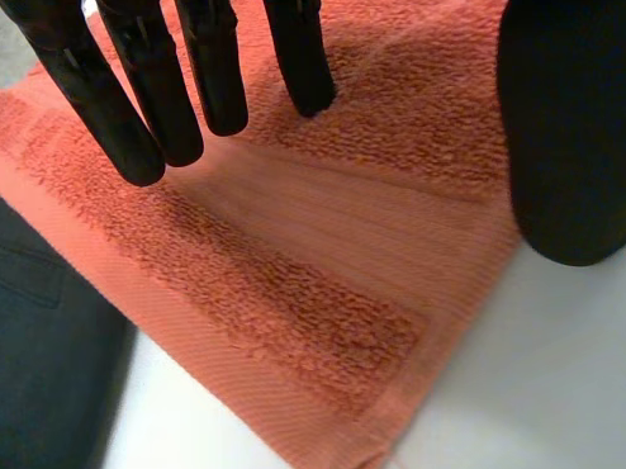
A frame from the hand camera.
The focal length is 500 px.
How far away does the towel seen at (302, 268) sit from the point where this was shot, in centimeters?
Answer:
13.7 centimeters
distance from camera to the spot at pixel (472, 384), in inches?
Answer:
4.2 inches
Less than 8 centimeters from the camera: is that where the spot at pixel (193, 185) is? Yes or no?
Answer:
No
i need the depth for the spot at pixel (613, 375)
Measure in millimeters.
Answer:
98 millimeters
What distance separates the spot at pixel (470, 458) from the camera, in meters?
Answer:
0.101 meters
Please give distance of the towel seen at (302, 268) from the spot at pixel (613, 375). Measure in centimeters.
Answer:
7.5 centimeters
